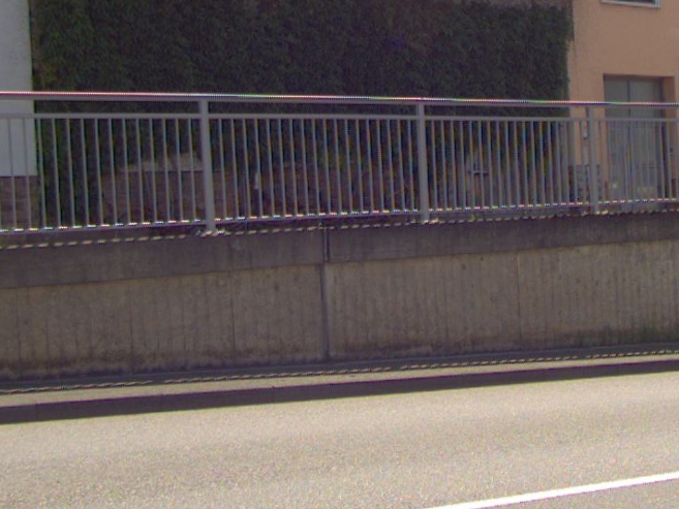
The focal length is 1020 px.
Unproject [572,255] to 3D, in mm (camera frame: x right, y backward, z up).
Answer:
(2750, -11974, -13)

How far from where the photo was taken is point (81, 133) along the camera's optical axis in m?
15.7

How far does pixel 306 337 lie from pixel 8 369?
2893 mm

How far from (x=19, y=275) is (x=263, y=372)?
2.27m

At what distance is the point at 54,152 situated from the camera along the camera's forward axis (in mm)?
15569

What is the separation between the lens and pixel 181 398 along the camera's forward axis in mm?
8424

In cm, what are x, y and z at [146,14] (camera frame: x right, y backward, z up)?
(-301, -1592, 361)

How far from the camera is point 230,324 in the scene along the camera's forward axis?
9887 millimetres

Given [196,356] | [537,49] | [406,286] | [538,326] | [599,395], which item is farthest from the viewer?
[537,49]

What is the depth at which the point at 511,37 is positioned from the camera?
65.0 ft

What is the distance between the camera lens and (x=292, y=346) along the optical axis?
1021 cm

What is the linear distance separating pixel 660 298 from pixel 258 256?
561cm

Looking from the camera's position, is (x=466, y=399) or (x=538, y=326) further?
(x=538, y=326)

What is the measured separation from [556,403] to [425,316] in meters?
2.74

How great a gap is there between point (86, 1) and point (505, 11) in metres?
8.33

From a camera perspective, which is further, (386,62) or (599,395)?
(386,62)

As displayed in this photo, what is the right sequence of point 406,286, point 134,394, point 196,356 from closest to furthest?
point 134,394
point 196,356
point 406,286

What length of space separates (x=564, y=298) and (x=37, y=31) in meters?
8.57

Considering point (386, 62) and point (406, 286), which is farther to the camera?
point (386, 62)

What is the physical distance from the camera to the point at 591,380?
981cm

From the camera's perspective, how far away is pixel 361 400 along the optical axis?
8.30 m

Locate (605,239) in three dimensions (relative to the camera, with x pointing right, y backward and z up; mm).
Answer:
(3211, -12203, 188)

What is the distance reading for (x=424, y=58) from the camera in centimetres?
1870
